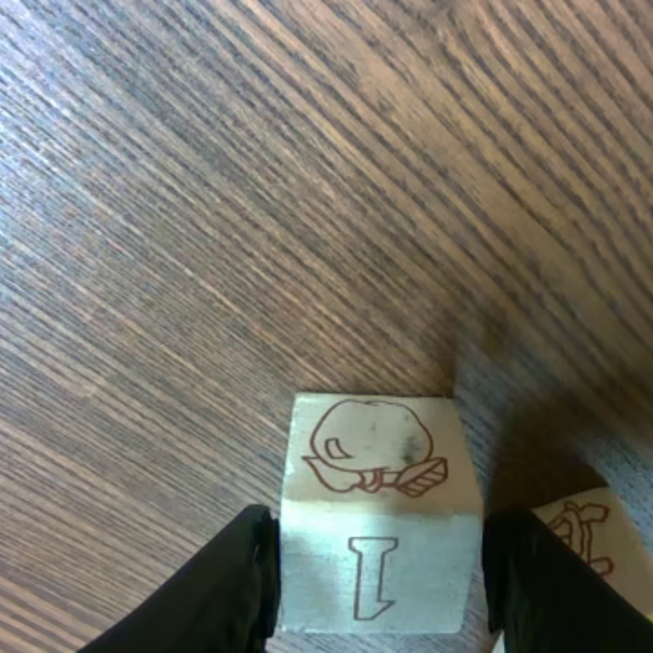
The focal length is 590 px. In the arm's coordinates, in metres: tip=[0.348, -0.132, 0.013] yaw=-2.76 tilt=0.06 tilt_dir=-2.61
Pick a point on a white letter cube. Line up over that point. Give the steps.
White letter cube: at (374, 488)
Where the gripper would land: (387, 536)
Offset right in the picture ≈ -0.002 m
Offset up in the picture ≈ 0.009 m
Picture right, in the arm's axes = (cos(yaw), sin(yaw)) = (cos(-2.76), sin(-2.76)) = (-0.928, -0.372)
Picture up, in the arm's axes = (-sin(yaw), cos(yaw)) = (0.372, -0.928)
Move = offset right × picture right + offset up × picture up = -0.002 × (-0.928, -0.372) + 0.009 × (0.372, -0.928) = (0.005, -0.008) m
New position = tip + move = (0.348, -0.132) + (0.005, -0.008) = (0.353, -0.140) m
Distance to move = √(0.005² + (-0.008)²) = 0.009 m
Lined up to begin with (within 0.02 m)? 0.009 < 0.02, so yes
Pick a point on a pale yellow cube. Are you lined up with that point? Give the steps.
Pale yellow cube: at (606, 543)
Where the gripper would land: (387, 536)
Offset right in the picture ≈ 0.044 m
Offset up in the picture ≈ -0.014 m
Picture right, in the arm's axes = (cos(yaw), sin(yaw)) = (cos(-2.76), sin(-2.76)) = (-0.928, -0.372)
Picture up, in the arm's axes = (-sin(yaw), cos(yaw)) = (0.372, -0.928)
Move = offset right × picture right + offset up × picture up = 0.044 × (-0.928, -0.372) + (-0.014) × (0.372, -0.928) = (-0.046, -0.003) m
New position = tip + move = (0.348, -0.132) + (-0.046, -0.003) = (0.302, -0.135) m
Distance to move = √((-0.046)² + (-0.003)²) = 0.046 m
Lined up (within 0.02 m)? 0.046 ≥ 0.02, so no
